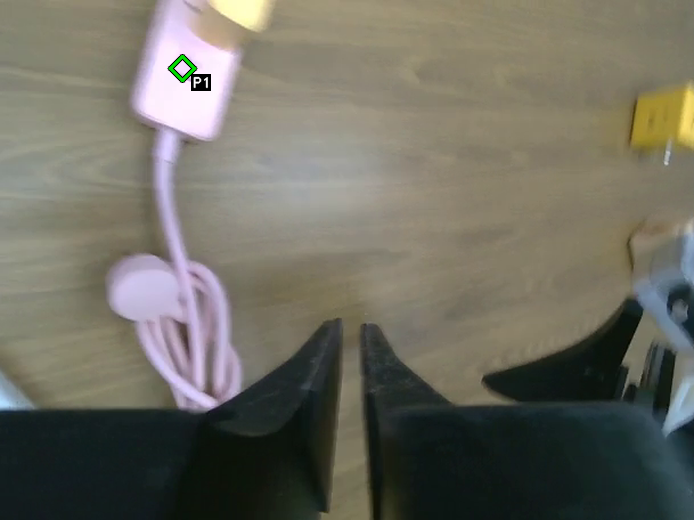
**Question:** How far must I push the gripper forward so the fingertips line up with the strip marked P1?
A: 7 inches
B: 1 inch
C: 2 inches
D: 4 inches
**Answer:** A

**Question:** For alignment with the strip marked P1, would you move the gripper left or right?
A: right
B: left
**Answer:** B

